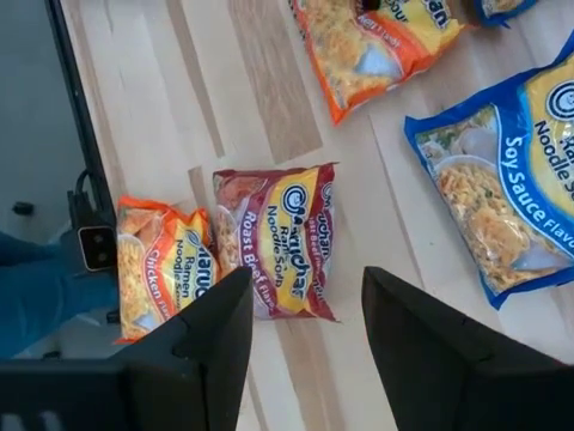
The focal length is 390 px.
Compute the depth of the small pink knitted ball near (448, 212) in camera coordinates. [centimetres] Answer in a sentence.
I don't see the small pink knitted ball anywhere in the frame.

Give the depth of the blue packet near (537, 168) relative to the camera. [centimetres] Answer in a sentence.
It's 24.7 cm away.

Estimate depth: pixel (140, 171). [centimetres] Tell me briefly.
Roughly 39.2 cm from the viewpoint.

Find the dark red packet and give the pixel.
(286, 240)

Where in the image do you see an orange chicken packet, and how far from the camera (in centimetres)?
(163, 266), 34.2 cm

